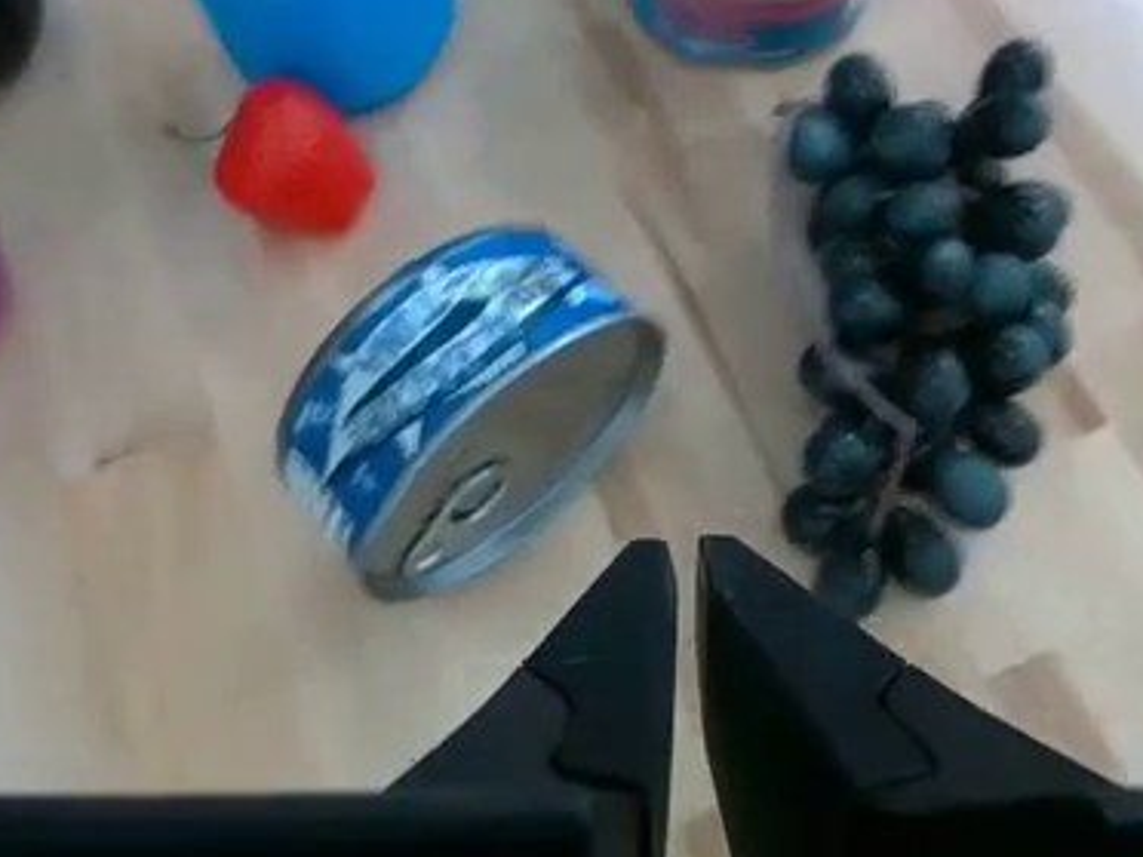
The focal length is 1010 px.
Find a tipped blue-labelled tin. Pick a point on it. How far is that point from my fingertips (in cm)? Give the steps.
Where the fingertips would meet: at (701, 594), depth ≈ 10.9 cm
Tipped blue-labelled tin: at (465, 406), depth ≈ 18.1 cm
Forward = object depth - fingertip depth = 18.1 - 10.9 = 7.2 cm
Right of the fingertips ≈ -3.6 cm
Down from the fingertips ≈ -2.1 cm
Total distance = √(forward² + right² + down²) = √(7.2² + (-3.6)² + (-2.1)²) = 8.3 cm
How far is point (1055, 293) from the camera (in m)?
0.252
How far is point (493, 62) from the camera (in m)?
0.308
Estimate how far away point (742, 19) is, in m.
0.279
